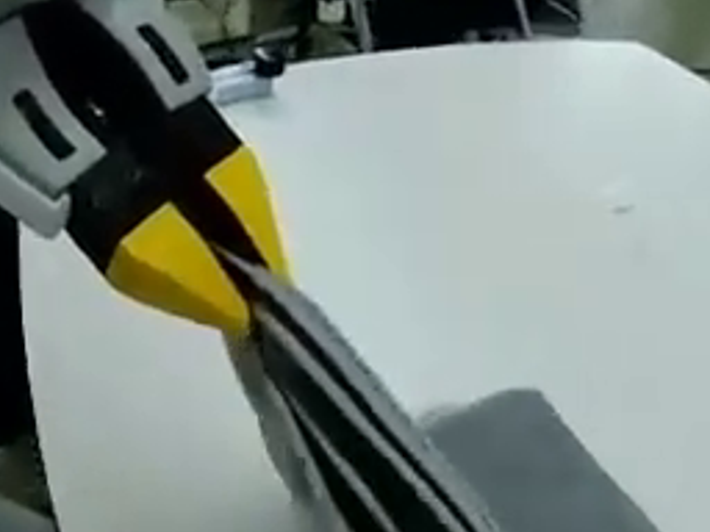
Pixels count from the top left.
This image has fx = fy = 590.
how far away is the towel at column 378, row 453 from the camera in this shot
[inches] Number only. 5.3
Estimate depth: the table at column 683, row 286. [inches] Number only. 19.7
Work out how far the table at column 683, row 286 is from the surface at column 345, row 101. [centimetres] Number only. 47.9
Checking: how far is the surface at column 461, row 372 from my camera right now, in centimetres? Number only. 41.8
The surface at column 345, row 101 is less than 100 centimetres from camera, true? Yes
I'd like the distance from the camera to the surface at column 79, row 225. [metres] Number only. 0.154
